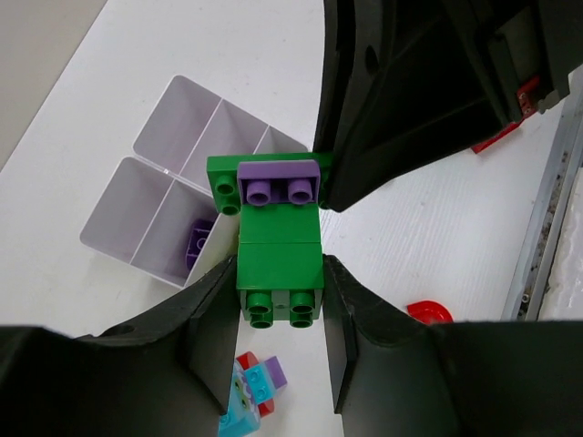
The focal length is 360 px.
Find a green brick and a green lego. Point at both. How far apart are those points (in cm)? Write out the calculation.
Green brick: at (271, 223), depth ≈ 14.1 cm
Green lego: at (221, 167), depth ≈ 15.7 cm
Difference in the image plane ≈ 3.4 cm
Depth difference = 15.7 - 14.1 = 1.6 cm
Straight-line distance = √(difference in the image plane² + depth difference²) = √(3.4² + 1.6²) = 3.8 cm
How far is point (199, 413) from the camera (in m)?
0.084
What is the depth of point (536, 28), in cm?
10.0
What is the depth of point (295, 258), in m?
0.132
